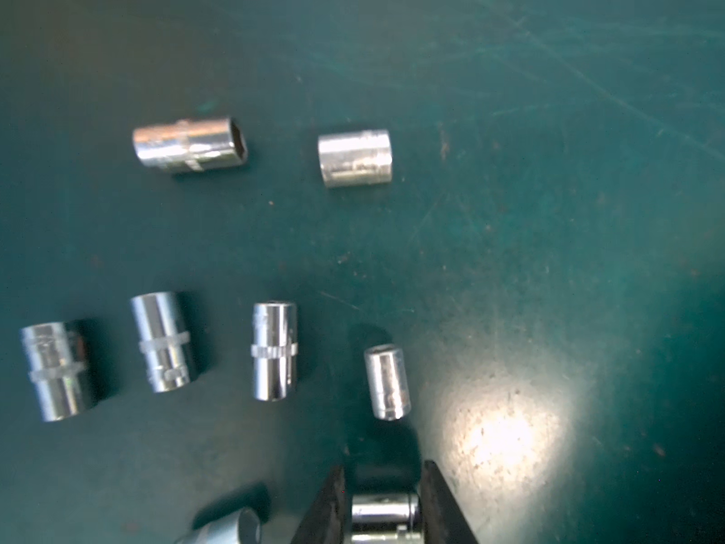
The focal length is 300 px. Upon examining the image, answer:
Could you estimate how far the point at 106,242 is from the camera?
96 millimetres

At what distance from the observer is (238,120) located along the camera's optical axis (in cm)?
9.3

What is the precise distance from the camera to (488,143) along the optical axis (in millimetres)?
90

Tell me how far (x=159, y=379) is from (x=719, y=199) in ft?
0.573

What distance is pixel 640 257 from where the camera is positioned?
89mm

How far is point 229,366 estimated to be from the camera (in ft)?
0.313

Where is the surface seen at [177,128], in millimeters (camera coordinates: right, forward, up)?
(-48, 85, 35)

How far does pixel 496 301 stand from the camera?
0.091 m

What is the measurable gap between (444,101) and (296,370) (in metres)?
0.086

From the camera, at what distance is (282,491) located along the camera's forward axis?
0.096m

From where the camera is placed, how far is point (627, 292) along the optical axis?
9.0 cm

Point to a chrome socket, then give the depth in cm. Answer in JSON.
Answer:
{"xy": [384, 511], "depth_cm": 8.9}

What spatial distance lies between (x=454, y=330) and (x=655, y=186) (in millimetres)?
75

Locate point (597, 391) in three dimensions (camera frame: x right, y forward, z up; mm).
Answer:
(76, 91, -36)

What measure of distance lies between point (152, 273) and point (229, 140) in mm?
44
